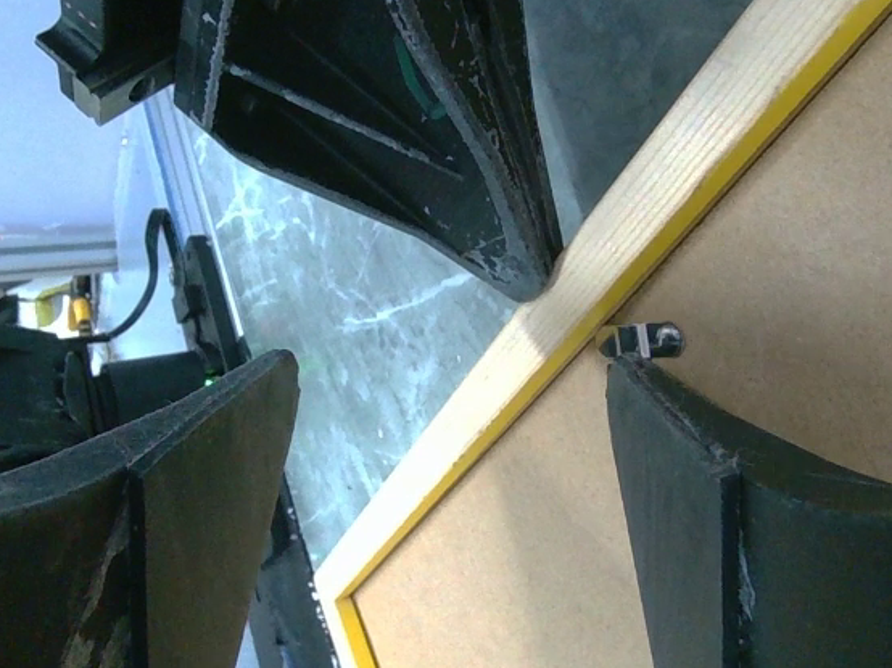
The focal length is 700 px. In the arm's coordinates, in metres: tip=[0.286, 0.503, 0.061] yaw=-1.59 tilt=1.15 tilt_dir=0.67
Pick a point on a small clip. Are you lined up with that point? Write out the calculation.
Small clip: at (644, 338)
Where the gripper would land if lowered straight down: (543, 352)
Offset right in the picture ≈ 0.025 m
Offset up in the picture ≈ 0.006 m
Picture right, in the arm's axes = (cos(yaw), sin(yaw)) = (cos(-1.59), sin(-1.59)) = (-0.019, -1.000)
Picture up, in the arm's axes = (-sin(yaw), cos(yaw)) = (1.000, -0.019)
Move = offset right · picture right + offset up · picture up = 0.025 · (-0.019, -1.000) + 0.006 · (1.000, -0.019) = (0.006, -0.025) m
Target = tip + move = (0.286, 0.503) + (0.006, -0.025) = (0.292, 0.478) m
Distance to move = √(0.006² + (-0.025)²) = 0.026 m
Lined up (within 0.02 m)? 0.026 ≥ 0.02, so no
